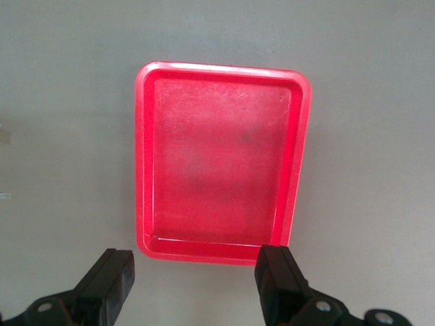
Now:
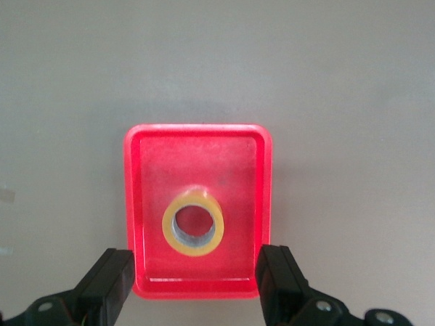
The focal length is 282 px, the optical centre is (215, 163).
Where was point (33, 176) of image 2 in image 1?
[31, 115]
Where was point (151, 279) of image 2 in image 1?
[159, 238]
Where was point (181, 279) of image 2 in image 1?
[192, 241]
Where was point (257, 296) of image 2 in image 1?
hidden
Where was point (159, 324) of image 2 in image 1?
[165, 283]
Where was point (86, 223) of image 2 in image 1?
[91, 172]
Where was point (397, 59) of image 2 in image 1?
out of view
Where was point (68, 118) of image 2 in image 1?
[71, 48]
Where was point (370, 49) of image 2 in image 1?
out of view
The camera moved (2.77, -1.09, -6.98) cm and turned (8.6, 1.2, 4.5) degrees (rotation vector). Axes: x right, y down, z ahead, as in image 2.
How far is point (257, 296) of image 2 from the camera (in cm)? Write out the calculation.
Same point in image 1: hidden, so can't triangulate
Estimated depth ≈ 56.7 cm
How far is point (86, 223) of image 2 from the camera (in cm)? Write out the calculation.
Same point in image 1: (91, 172)
Lens distortion: small
Corrected for the turn = (91, 172) rotated by (-8.6, -1.2, -4.5) degrees = (84, 225)
Shift in x = 84 - 86 = -2 px, too small to triangulate
Estimated depth ≈ 54.6 cm
